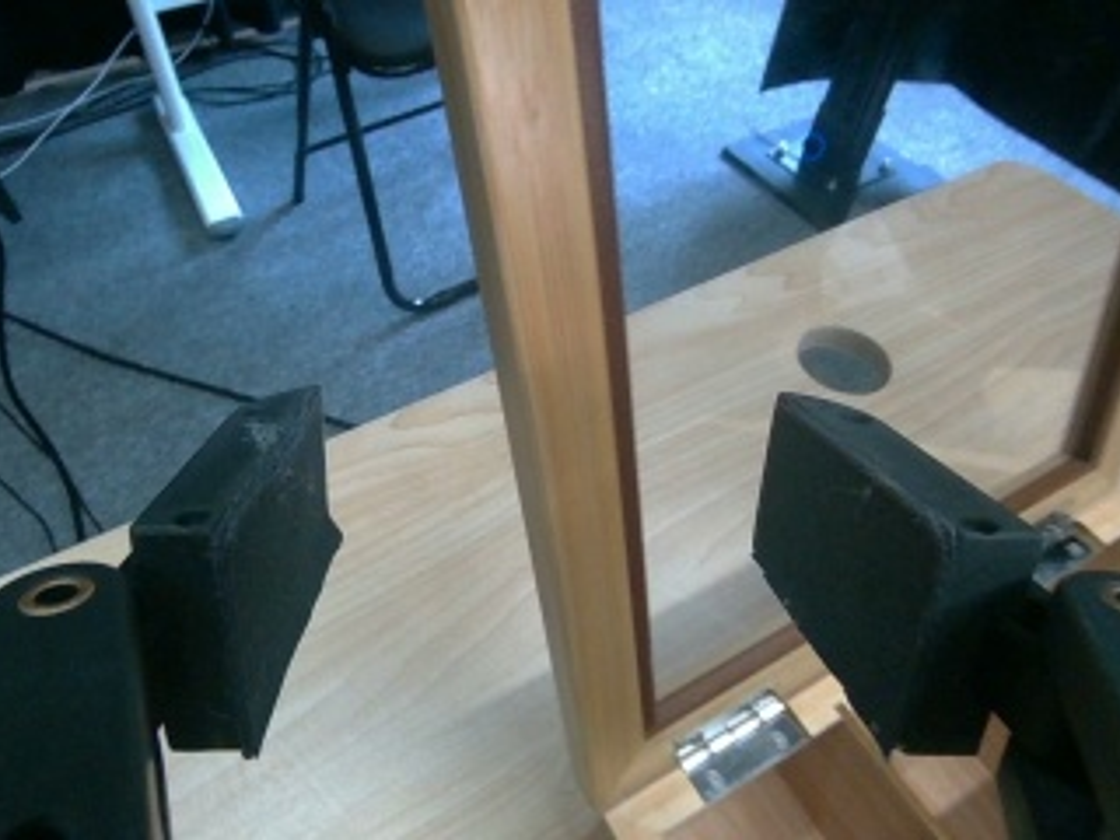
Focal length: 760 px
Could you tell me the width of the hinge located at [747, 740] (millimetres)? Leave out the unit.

20

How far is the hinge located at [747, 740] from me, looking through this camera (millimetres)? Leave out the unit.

222

